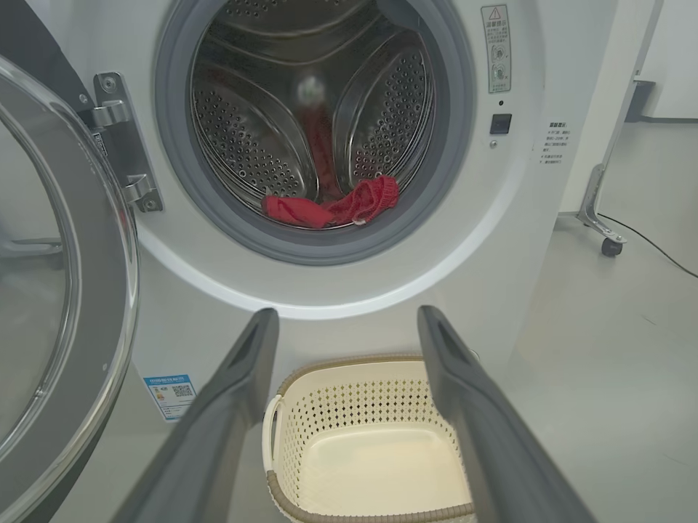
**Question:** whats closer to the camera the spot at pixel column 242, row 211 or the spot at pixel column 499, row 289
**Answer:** The closer one is the spot at pixel column 242, row 211.

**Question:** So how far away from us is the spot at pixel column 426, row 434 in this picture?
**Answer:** The spot at pixel column 426, row 434 sits about 21.5 inches away.

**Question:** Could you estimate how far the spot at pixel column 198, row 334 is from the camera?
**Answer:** About 19.1 inches from the camera.

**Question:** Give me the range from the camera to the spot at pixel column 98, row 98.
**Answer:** The spot at pixel column 98, row 98 sits about 12.8 inches away.

